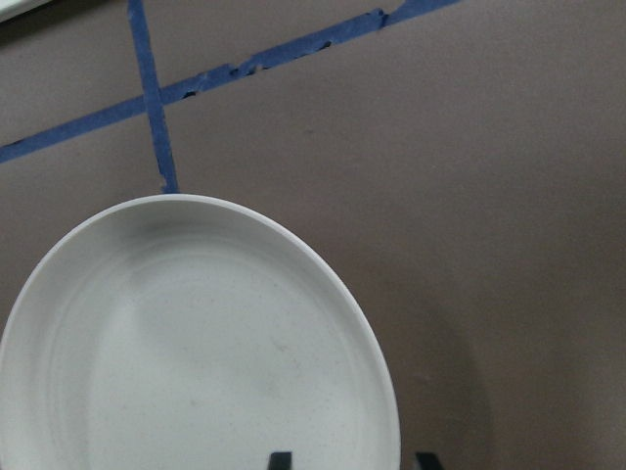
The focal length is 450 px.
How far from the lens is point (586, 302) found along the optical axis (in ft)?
0.613

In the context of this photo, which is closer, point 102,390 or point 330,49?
point 330,49

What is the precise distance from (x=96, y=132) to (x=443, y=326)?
21.0 cm

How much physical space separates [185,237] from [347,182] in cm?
8.5

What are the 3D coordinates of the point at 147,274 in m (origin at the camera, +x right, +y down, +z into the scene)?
(-0.086, 0.021, 0.234)

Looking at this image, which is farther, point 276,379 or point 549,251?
point 276,379

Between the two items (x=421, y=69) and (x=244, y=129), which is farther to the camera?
(x=244, y=129)

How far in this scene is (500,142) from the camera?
0.648 ft

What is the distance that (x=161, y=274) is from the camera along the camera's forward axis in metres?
0.233

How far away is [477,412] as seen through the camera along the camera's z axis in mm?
196

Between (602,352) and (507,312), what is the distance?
0.039m

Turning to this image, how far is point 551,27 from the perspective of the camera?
7.63 inches

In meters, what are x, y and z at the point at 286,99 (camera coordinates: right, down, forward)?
(-0.014, -0.066, 0.224)

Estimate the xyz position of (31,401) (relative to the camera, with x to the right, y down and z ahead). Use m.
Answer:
(-0.148, 0.088, 0.235)

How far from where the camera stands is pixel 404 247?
0.207m

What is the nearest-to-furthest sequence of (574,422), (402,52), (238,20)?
(574,422) < (402,52) < (238,20)

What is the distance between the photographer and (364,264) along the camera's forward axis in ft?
0.692

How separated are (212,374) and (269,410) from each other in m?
0.034

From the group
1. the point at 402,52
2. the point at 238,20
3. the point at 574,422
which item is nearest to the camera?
the point at 574,422

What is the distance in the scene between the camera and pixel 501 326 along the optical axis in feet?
0.639

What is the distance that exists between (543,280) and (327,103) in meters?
0.126

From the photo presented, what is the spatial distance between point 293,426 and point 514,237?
13.2cm

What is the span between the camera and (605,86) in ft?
0.615
